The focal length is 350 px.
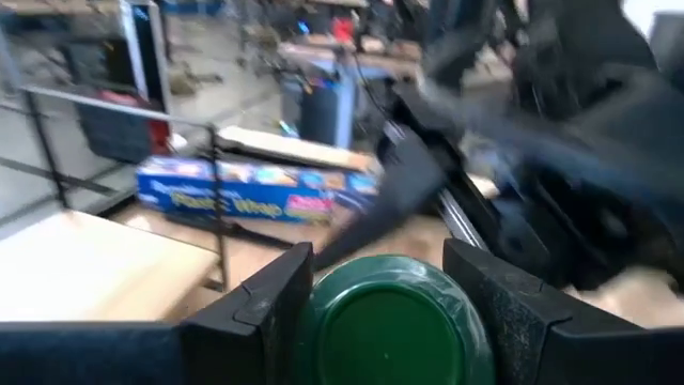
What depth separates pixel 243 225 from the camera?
46.3 cm

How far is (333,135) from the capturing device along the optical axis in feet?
7.679

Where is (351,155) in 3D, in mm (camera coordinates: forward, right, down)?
(683, 13, -78)

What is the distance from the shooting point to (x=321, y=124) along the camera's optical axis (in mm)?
2369

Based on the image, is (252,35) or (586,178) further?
(252,35)

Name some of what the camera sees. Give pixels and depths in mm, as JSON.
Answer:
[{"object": "green-lidded jar", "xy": [390, 327], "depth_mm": 76}]

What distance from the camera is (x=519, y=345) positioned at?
6.5 centimetres

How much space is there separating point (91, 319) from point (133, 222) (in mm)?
197

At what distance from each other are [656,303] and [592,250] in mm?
398

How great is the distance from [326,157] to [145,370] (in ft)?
2.105

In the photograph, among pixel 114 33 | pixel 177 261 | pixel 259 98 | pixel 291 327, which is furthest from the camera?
pixel 259 98

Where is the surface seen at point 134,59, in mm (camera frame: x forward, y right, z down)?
(2242, -1375, -888)

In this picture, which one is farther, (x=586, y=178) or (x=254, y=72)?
(x=254, y=72)

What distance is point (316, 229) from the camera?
47.1 cm

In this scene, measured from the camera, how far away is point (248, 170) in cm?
48.2

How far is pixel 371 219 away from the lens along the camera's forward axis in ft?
0.489

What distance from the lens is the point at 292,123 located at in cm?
247.2

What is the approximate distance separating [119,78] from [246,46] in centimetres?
176.7
